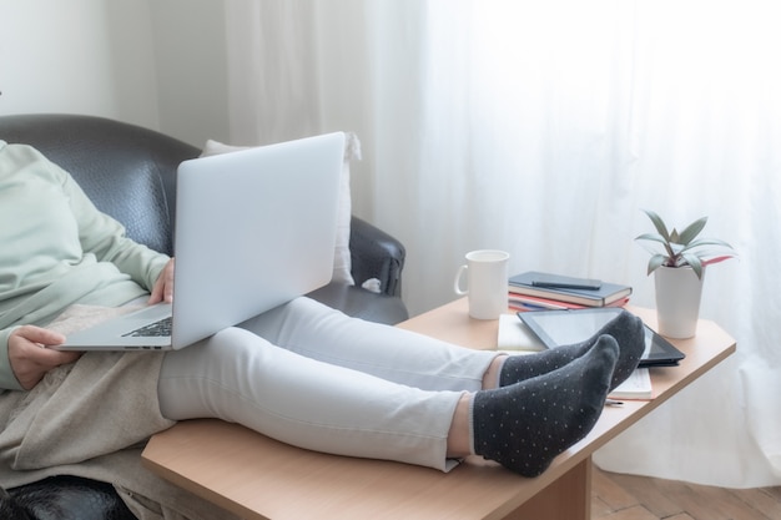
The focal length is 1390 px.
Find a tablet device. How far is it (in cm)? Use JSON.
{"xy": [589, 326], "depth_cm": 208.6}
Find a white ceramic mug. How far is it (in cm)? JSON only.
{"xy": [484, 282], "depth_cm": 220.6}
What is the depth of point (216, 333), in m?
1.925
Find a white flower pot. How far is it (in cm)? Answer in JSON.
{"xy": [678, 301], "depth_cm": 207.2}
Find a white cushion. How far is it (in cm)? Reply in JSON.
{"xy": [342, 210], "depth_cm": 261.2}
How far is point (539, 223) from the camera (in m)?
2.679
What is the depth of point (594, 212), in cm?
259.4
